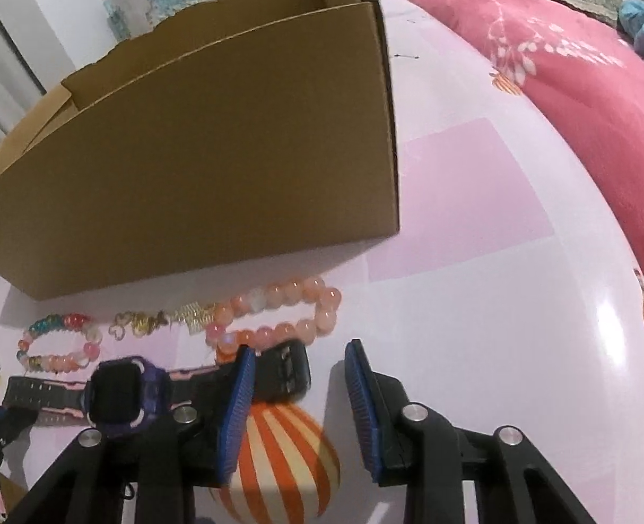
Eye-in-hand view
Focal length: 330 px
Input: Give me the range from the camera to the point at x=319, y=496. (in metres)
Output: The point at x=319, y=496 sits about 0.104 m away.
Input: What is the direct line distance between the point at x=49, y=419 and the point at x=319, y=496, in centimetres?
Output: About 18.8 cm.
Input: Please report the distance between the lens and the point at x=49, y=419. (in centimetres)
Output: It's about 14.4 cm away.
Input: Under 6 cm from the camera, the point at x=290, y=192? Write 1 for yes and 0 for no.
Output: 0
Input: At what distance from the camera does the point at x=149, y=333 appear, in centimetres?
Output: 16.5 cm from the camera.
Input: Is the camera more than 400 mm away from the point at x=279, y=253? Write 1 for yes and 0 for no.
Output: 0
